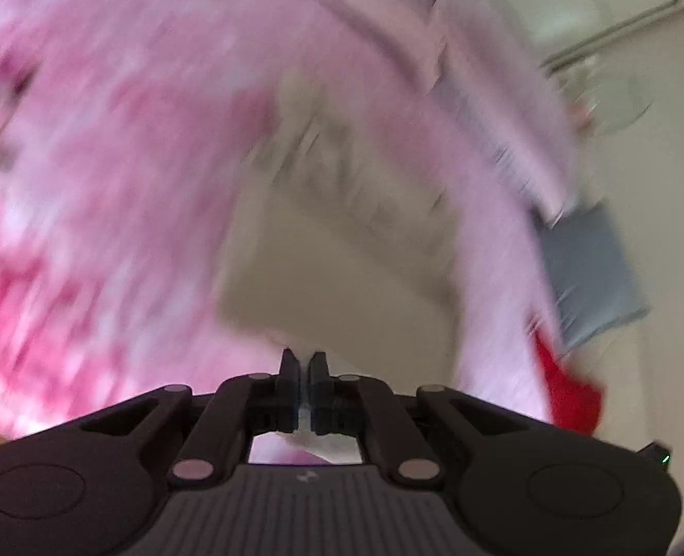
the grey cushion at (589, 276) or the pale pink bedsheet at (485, 106) nearer to camera the pale pink bedsheet
Estimate how far from the lens the pink blanket at (106, 142) is. A rough figure will do. 0.24 m
Can you tell if the beige garment at (340, 267) is closer to the camera than pixel (382, 32)? yes
Has pixel (368, 173) got more than 0.8 m of space between it and the camera? no
What is the Euclidean distance between the pink blanket at (106, 142) and the grey cushion at (589, 276)? A rough figure will do. 1.23 m
